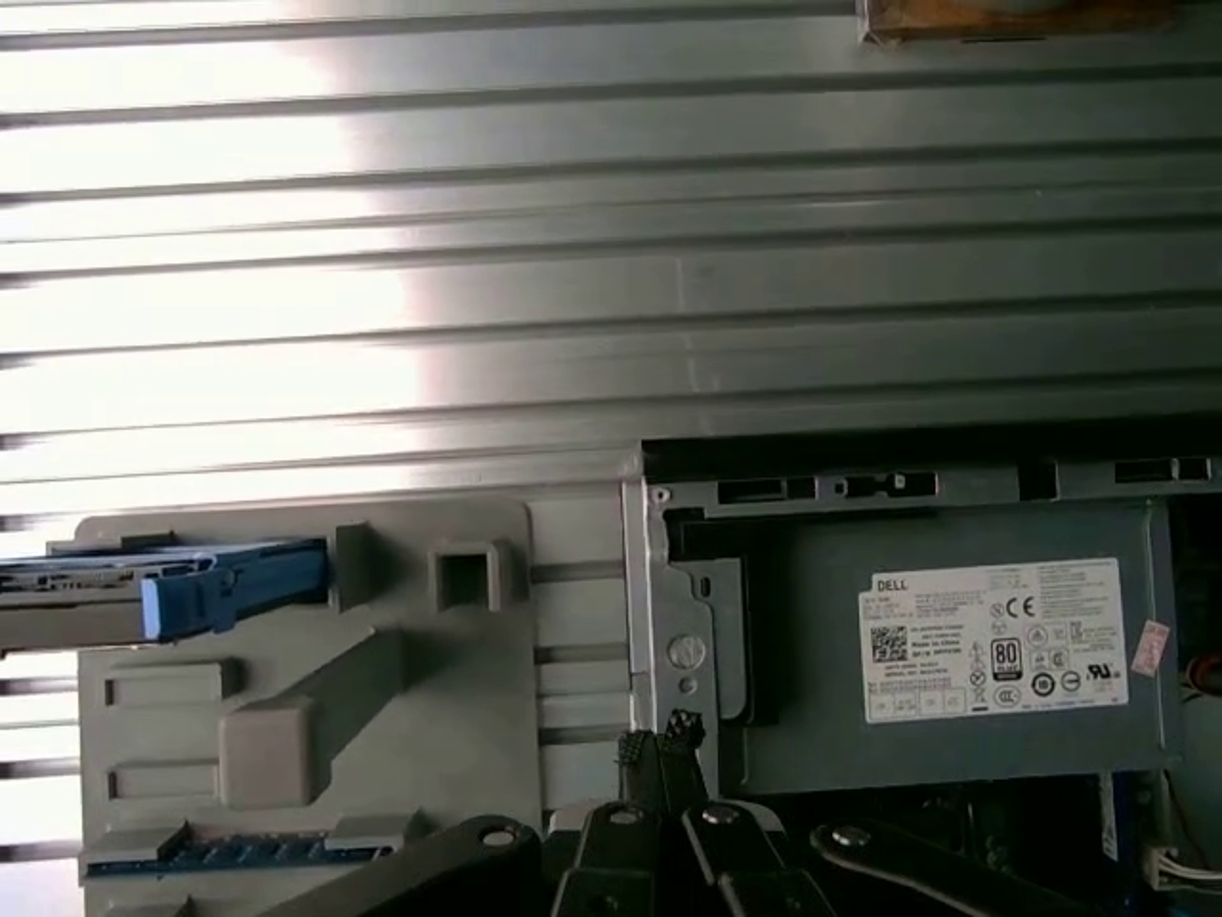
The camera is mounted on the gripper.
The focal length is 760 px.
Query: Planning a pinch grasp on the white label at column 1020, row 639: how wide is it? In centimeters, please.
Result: 4.1 cm
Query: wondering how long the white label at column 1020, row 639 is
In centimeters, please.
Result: 7.7 cm
